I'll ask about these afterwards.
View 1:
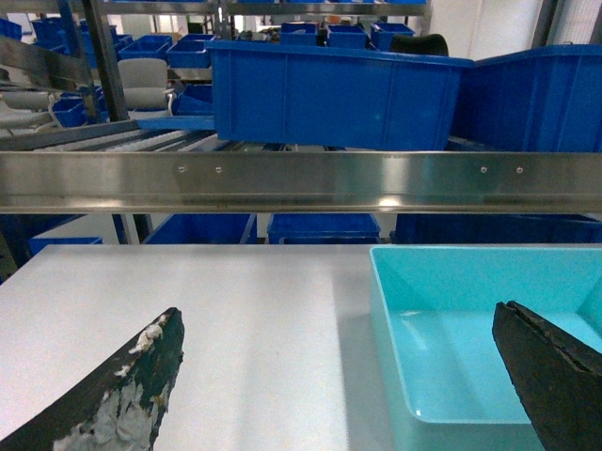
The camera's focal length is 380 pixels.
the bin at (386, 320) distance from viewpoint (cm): 35.5
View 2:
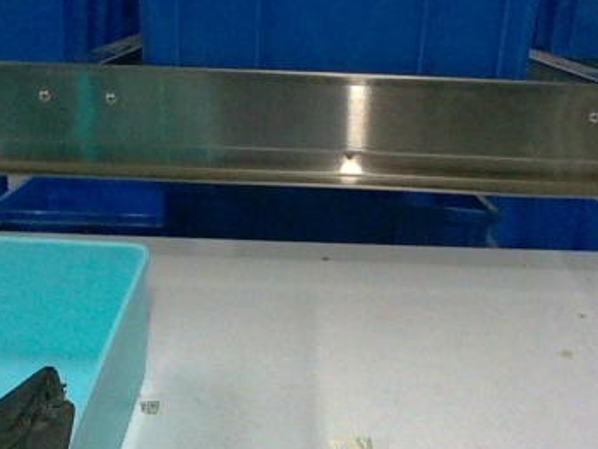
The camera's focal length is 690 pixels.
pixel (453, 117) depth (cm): 57.5
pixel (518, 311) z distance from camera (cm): 58.8
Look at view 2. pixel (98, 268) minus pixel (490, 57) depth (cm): -12.2
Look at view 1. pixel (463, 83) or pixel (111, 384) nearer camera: pixel (111, 384)
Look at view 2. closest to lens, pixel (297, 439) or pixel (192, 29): pixel (297, 439)
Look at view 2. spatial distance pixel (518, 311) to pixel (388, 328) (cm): 12.1
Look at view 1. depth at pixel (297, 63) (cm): 65.4
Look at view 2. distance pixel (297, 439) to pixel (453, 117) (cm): 29.4
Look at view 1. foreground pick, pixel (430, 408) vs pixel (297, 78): pixel (430, 408)
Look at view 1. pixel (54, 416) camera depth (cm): 6.4
